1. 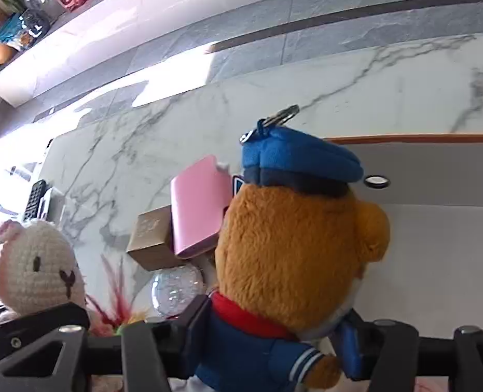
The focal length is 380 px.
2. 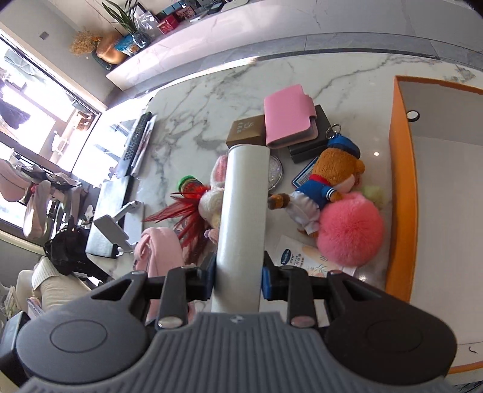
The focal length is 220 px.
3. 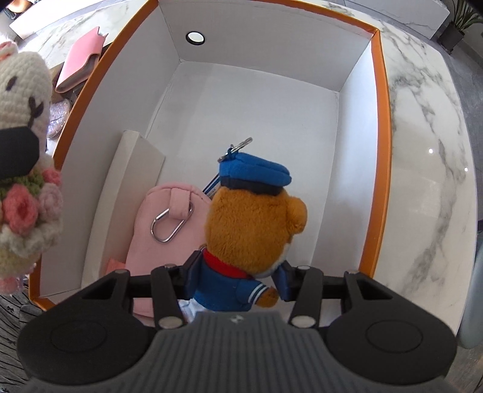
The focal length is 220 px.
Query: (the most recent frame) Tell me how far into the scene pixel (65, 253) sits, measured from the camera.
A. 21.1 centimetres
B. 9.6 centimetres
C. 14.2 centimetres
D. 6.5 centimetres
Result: C
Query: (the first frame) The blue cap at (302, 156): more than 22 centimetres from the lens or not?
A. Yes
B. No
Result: B
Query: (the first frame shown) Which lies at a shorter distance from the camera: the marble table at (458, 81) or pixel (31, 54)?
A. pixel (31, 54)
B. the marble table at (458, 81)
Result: B
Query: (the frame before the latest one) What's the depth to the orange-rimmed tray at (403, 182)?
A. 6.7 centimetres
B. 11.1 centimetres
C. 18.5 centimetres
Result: C
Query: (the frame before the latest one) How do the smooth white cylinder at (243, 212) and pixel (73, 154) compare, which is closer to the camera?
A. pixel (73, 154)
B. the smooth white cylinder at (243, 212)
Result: B
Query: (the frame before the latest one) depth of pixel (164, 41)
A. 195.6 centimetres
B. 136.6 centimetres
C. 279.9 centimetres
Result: B
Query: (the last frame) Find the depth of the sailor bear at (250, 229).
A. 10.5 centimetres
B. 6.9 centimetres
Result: A
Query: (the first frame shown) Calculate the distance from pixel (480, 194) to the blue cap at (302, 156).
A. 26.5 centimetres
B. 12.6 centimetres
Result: A
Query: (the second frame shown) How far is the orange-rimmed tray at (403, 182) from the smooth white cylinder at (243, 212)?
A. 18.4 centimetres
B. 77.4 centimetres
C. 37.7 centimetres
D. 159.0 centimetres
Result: A
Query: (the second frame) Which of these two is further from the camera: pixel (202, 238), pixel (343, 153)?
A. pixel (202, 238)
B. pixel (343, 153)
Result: A
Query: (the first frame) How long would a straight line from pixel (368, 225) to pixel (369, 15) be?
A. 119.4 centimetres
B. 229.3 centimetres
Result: A
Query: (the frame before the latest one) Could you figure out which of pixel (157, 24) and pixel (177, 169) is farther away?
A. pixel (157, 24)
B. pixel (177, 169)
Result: A
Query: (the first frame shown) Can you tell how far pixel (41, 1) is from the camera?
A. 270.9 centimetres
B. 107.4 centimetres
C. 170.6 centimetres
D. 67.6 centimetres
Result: C
